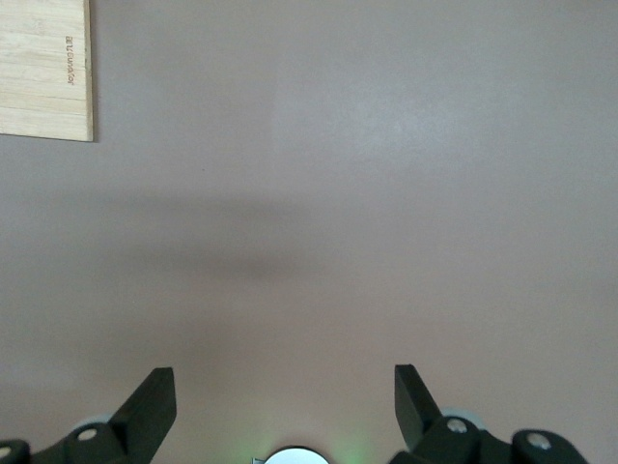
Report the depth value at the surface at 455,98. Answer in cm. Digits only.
58.1

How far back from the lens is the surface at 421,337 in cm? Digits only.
66.7

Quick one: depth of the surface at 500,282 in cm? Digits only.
64.1

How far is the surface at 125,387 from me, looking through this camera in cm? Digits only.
70.8

